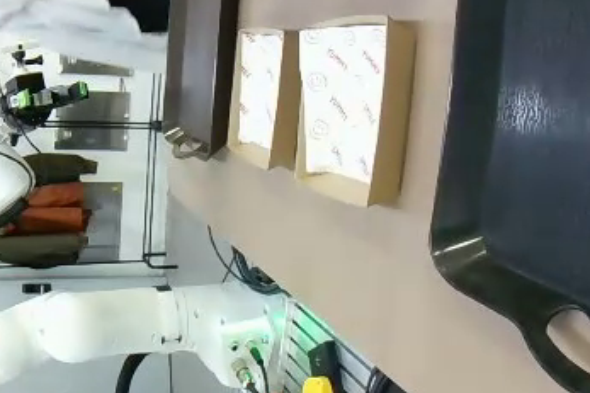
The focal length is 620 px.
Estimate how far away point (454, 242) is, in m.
0.374
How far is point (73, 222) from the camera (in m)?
4.266
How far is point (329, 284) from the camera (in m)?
0.576
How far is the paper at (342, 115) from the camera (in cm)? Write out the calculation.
True span ~ 12.8 cm
Endpoints: (342, 28), (342, 174)
Apparent span = 174 - 28 = 146 px
Distance from the camera = focal length * true span / apparent span = 620 * 12.8 / 146 = 54.4 cm
